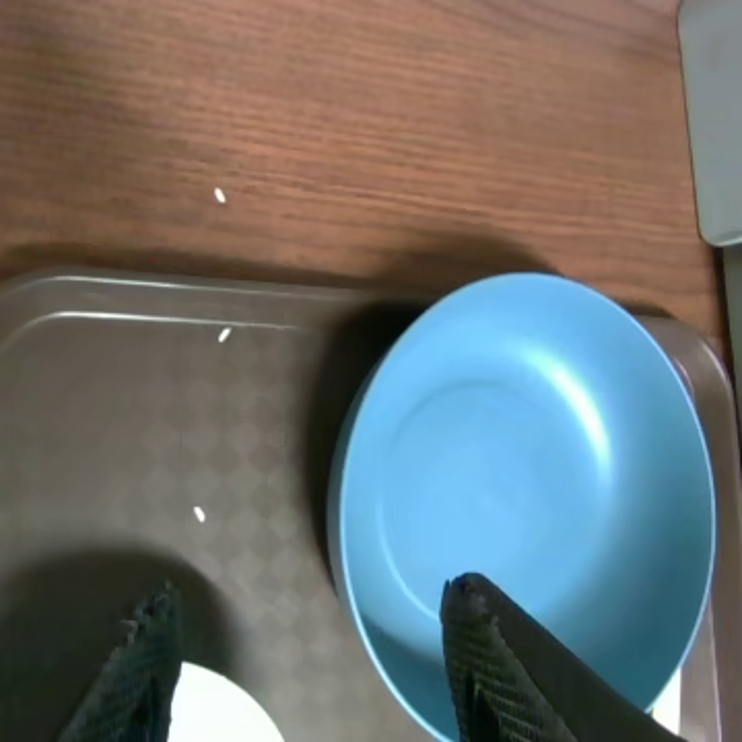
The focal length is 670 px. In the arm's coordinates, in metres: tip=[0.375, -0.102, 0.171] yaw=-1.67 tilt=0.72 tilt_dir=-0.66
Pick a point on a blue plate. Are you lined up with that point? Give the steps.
Blue plate: at (522, 475)
Spot straight below the gripper: (107, 519)
Offset right in the image ~ 0.196 m
Offset up in the image ~ 0.017 m
Image right, in the arm's axes = (cos(yaw), sin(yaw)) = (cos(-1.67), sin(-1.67)) = (-0.099, -0.995)
Image up, in the arm's axes = (-sin(yaw), cos(yaw)) = (0.995, -0.099)
Move = offset right * image right + offset up * image up = 0.196 * (-0.099, -0.995) + 0.017 * (0.995, -0.099) = (-0.002, -0.197) m
New position = tip + move = (0.375, -0.102) + (-0.002, -0.197) = (0.373, -0.299) m
Length of the move = sqrt((-0.002)**2 + (-0.197)**2) = 0.197 m
Lined up (within 0.02 m)? 0.197 >= 0.02, so no
